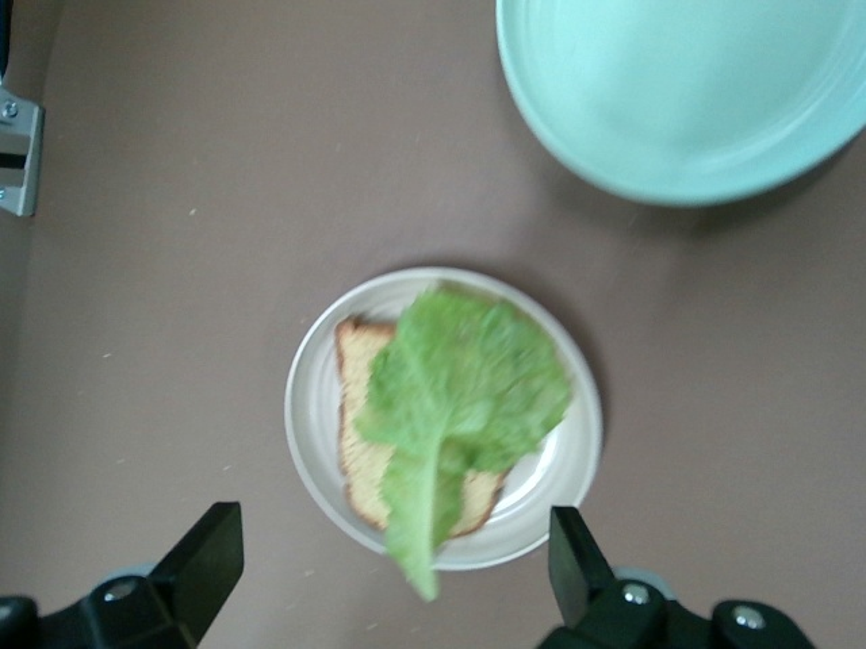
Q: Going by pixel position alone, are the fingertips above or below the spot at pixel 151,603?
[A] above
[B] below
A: A
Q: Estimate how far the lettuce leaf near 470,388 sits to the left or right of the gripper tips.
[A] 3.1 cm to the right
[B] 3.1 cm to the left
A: A
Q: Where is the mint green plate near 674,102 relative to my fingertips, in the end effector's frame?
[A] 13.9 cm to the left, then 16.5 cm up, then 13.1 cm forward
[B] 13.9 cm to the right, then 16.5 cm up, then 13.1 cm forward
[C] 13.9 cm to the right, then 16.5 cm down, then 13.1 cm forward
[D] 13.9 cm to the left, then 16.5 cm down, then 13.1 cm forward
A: B
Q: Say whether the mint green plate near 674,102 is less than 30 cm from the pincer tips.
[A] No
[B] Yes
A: B
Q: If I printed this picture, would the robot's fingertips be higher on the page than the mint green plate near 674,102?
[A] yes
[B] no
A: B
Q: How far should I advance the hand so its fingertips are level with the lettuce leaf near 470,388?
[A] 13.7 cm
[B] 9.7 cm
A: A
